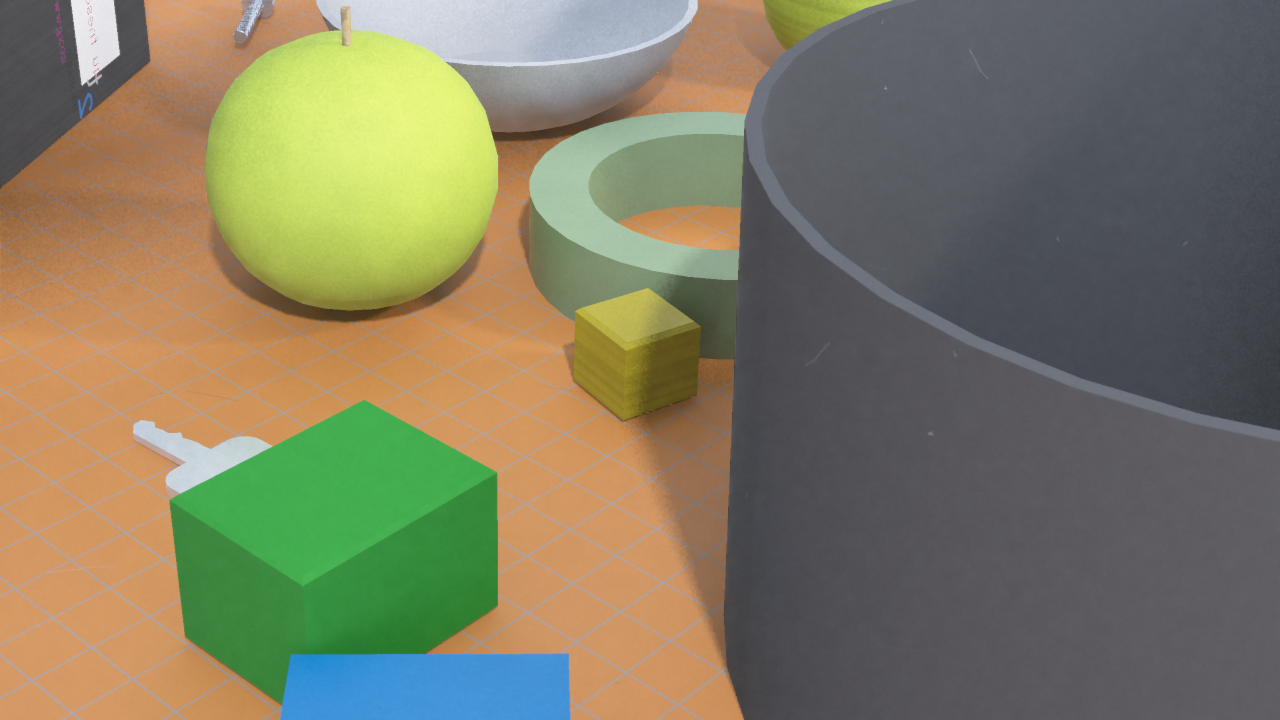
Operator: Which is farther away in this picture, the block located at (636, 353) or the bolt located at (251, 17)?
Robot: the bolt
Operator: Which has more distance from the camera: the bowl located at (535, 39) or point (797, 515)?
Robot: the bowl located at (535, 39)
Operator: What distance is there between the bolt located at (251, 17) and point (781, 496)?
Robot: 40.9 centimeters
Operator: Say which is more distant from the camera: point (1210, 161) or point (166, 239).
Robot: point (166, 239)
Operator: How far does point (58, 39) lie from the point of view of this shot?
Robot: 58.4 centimeters
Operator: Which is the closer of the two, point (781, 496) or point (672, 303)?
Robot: point (781, 496)
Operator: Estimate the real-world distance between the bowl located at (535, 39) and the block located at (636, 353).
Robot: 24.3 centimeters
